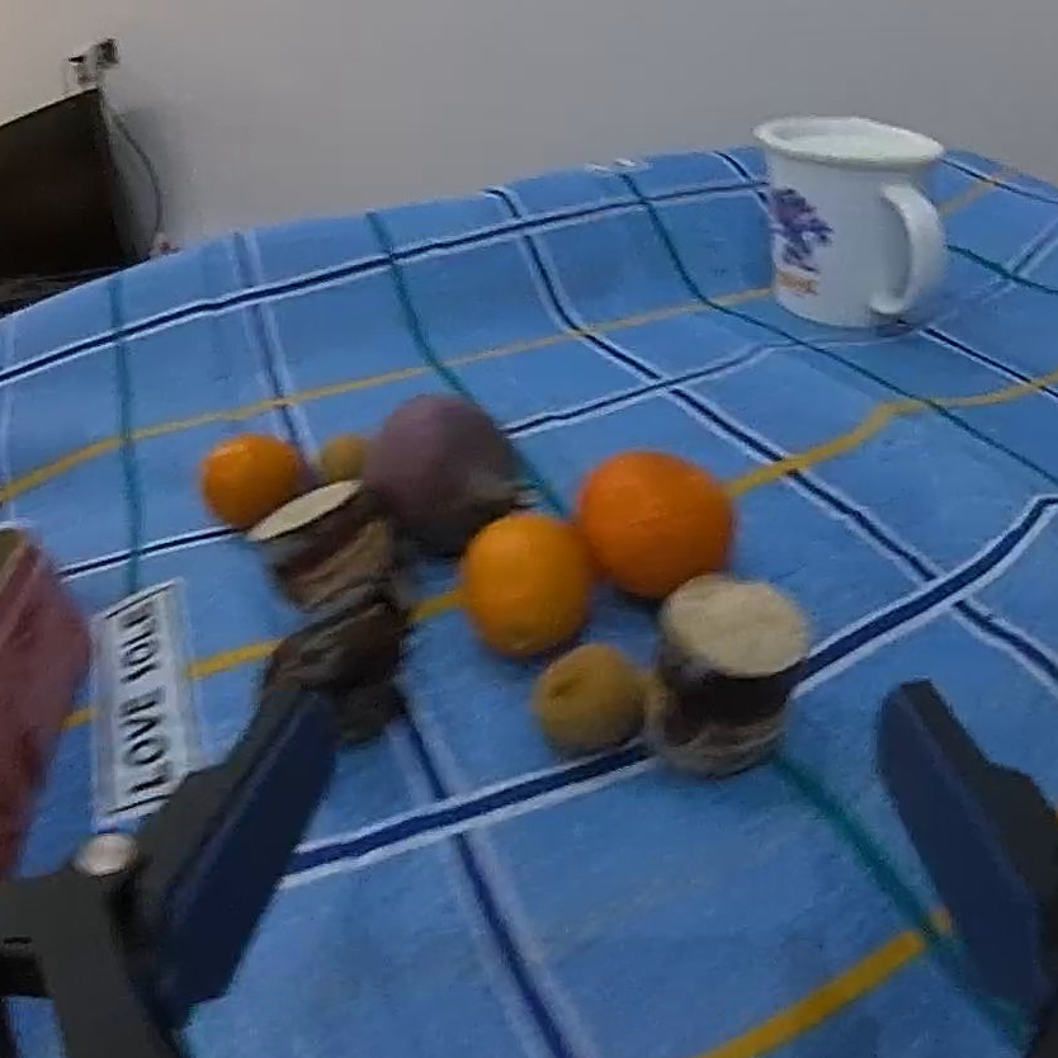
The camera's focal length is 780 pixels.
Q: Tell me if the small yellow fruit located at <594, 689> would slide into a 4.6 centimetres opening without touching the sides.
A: Yes.
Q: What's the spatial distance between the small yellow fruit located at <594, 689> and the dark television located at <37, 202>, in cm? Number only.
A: 202.4
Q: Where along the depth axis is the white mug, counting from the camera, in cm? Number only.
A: 35.4
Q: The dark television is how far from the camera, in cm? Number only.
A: 144.3
